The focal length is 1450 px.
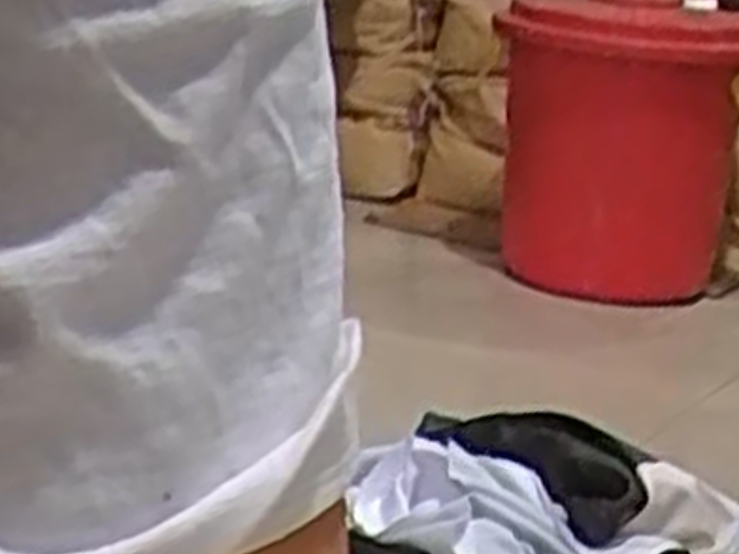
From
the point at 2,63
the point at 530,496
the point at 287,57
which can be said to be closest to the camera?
the point at 2,63

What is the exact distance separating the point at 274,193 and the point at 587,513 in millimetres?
669

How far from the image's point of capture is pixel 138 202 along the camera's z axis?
0.768ft

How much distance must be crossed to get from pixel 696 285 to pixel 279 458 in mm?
1578

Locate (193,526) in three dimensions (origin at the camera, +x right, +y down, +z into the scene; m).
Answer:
(-0.028, 0.040, 0.234)

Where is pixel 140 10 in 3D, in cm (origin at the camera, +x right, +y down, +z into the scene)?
(-3.6, -4.2, 23.3)

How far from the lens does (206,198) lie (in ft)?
0.794

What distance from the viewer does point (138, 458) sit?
236 mm

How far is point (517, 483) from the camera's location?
92.2 cm

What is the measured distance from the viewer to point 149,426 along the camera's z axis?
23.6 centimetres

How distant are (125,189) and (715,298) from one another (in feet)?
5.145

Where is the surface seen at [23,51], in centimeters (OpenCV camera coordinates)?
(-5.3, -3.5, 22.9)

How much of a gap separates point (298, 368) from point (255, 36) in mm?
58

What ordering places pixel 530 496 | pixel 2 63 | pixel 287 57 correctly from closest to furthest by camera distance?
pixel 2 63
pixel 287 57
pixel 530 496

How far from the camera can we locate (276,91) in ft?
0.827

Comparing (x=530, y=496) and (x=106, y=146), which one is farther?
(x=530, y=496)

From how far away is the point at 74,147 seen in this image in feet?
0.761

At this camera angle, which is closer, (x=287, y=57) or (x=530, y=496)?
(x=287, y=57)

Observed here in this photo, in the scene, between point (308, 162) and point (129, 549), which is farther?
point (308, 162)

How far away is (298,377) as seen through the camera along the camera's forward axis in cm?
25.6

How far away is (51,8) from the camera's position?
8.97 inches

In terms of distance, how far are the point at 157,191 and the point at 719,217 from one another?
1.572 m

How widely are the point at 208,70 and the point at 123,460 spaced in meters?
0.065
